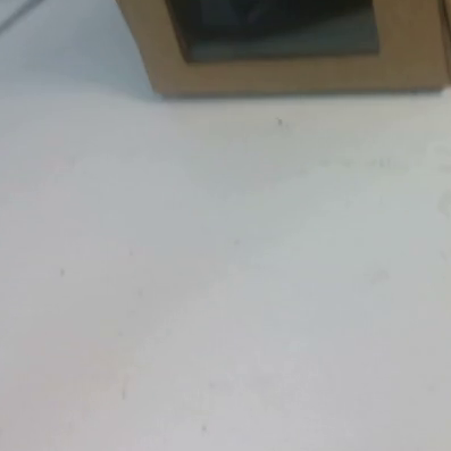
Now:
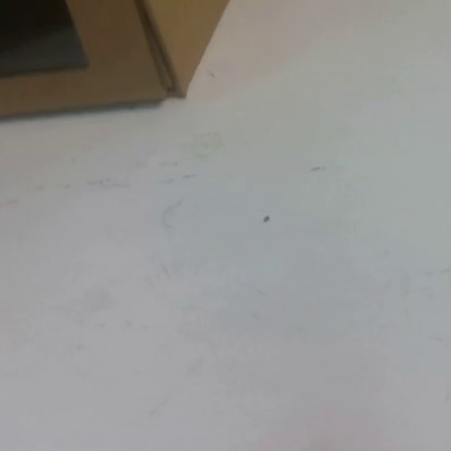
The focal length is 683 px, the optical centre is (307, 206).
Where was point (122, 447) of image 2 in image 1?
[404, 414]
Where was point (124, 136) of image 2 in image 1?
[405, 121]
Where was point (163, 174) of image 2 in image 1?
[443, 161]
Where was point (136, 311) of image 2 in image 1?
[417, 291]
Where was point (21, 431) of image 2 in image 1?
[312, 379]
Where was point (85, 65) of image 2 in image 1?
[377, 51]
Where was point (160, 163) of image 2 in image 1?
[440, 150]
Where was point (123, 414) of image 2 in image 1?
[404, 384]
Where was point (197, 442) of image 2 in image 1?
out of view
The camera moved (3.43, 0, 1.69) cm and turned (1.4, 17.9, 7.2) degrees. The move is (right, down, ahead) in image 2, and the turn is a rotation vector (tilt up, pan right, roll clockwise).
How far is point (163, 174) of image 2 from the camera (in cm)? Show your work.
Match in image 1: (443, 161)
Lens distortion: small
Without the rotation = (443, 161) rotated by (-1.4, -17.9, -7.2) degrees = (222, 175)
Shift in x = 222 - 163 = 59 px
Pixels from centre = 222 - 307 = -85 px
Depth = (focal length * move right - pixels from centre * move ahead) / shift = (683 * 3.43 - (-85) * 1.69) / 59 = (2342.69 - (-143.65)) / 59 = 2486.34 / 59 = 42.1 cm
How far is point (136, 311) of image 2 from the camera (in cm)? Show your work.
Match in image 1: (417, 291)
Lens distortion: small
Without the rotation = (417, 291) rotated by (-1.4, -17.9, -7.2) degrees = (213, 307)
Shift in x = 213 - 136 = 77 px
Pixels from centre = 213 - 307 = -94 px
Depth = (focal length * move right - pixels from centre * move ahead) / shift = (683 * 3.43 - (-94) * 1.69) / 77 = (2342.69 - (-158.86)) / 77 = 2501.55 / 77 = 32.5 cm
